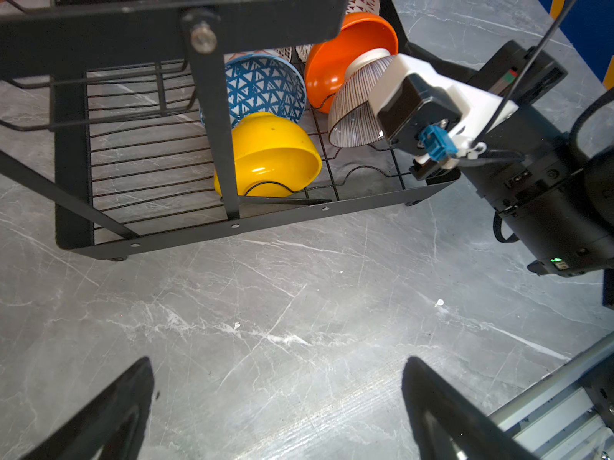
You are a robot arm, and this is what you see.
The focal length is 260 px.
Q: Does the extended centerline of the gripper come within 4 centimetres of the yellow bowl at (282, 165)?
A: Yes.
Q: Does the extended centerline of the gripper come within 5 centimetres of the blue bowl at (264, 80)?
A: No.
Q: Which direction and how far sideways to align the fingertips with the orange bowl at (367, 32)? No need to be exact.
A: Right 4 inches.
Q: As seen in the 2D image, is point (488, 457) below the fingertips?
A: Yes.
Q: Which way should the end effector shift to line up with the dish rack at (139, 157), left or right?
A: Left.
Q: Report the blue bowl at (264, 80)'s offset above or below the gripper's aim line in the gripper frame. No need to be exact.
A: Up 4 inches.
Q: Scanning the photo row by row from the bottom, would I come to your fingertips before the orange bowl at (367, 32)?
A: Yes.
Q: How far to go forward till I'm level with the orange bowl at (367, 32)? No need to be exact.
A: 11 inches.
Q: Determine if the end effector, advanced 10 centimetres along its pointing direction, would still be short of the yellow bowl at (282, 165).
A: Yes.
